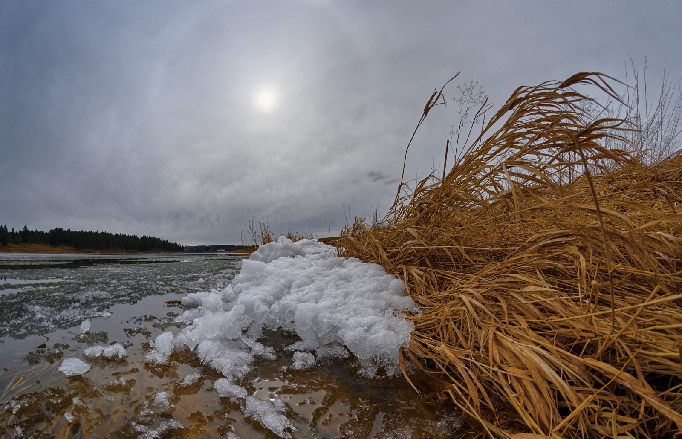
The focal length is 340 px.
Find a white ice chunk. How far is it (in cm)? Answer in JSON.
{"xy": [299, 309], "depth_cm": 100.8}
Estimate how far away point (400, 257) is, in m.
1.243
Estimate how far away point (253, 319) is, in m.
1.069
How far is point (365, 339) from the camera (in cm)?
85.4
